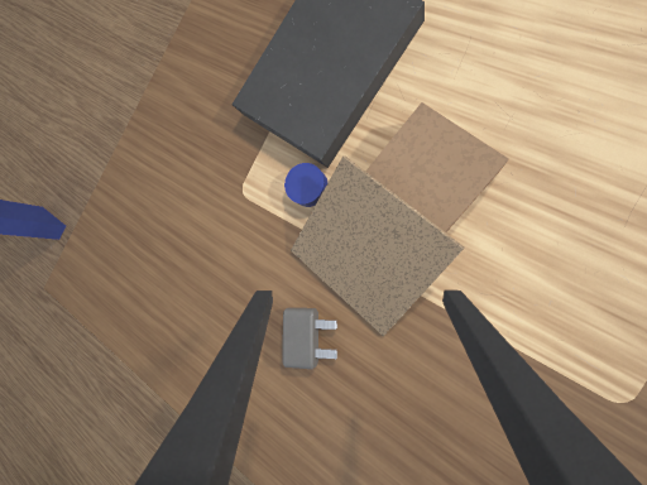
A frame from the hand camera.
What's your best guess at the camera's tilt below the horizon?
about 73 degrees

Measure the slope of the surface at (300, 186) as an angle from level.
about 0 degrees

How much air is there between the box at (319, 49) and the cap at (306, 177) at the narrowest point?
about 0.5 centimeters

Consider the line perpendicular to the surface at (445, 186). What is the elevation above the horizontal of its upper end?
about 90 degrees

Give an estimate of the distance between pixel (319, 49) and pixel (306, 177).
about 10.1 centimeters

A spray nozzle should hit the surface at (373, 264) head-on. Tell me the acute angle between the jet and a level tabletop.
about 65 degrees

